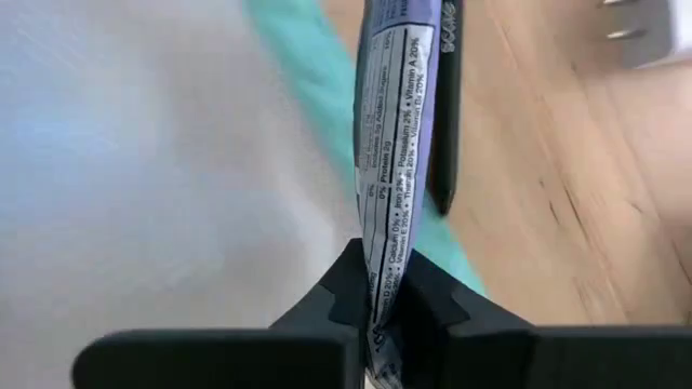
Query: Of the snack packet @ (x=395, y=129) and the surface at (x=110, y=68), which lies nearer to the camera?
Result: snack packet @ (x=395, y=129)
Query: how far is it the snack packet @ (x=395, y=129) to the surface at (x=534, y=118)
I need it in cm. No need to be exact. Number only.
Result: 11
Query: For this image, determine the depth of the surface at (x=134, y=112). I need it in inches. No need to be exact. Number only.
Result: 6
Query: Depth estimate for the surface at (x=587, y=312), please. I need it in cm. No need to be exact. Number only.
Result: 15
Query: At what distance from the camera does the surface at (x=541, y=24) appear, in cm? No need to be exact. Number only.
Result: 14
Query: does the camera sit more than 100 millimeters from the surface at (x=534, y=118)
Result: Yes
